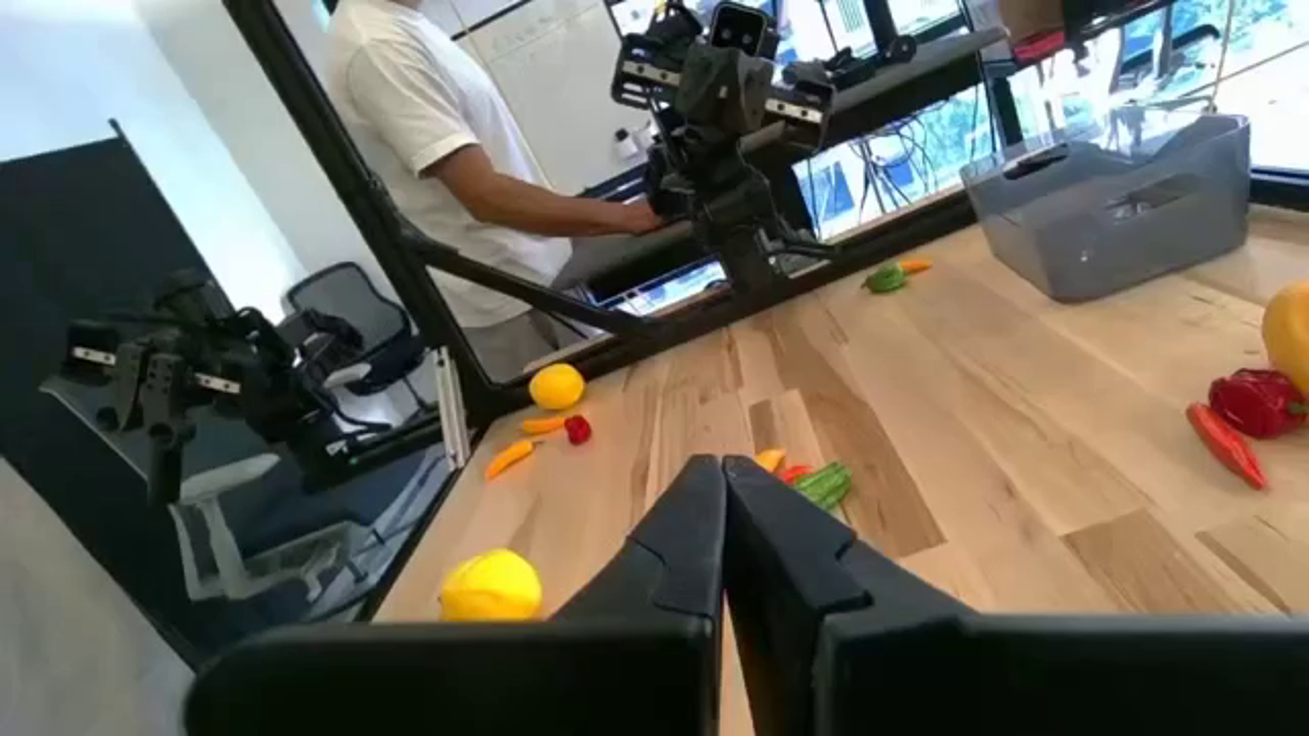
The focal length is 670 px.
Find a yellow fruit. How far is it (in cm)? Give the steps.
Position in the image: (493, 583)
Edge pixels: (442, 585), (540, 585)
Size in pixels = 540 - 442 = 98 px
Physical size ~ 5.9 cm
Distance from the camera = focal length * physical size / size in pixels = 670 * 5.9 / 98 = 40.3 cm
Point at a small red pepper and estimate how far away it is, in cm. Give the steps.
Position in the image: (1256, 399)
Edge pixels: (1258, 371), (1258, 436)
Size in pixels = 436 - 371 = 65 px
Physical size ~ 3.1 cm
Distance from the camera = focal length * physical size / size in pixels = 670 * 3.1 / 65 = 32.0 cm
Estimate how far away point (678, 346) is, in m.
0.770
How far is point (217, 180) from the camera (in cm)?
331.4
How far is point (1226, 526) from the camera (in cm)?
27.0
